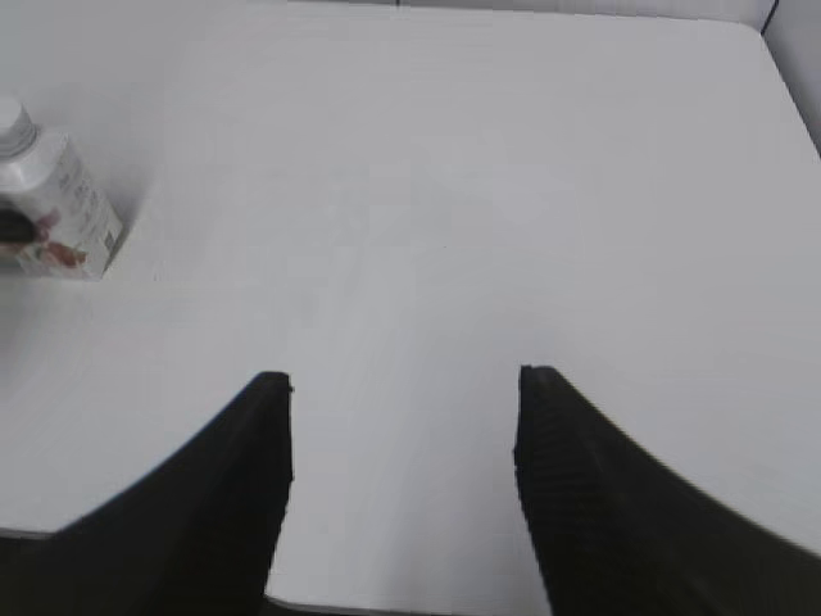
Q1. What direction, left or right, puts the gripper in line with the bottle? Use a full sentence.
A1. For alignment with the bottle, the direction of travel is left.

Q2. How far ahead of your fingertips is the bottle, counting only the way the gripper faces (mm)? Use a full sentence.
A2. The bottle lies ahead of the gripper tips, along the gripper axis, by 291 mm.

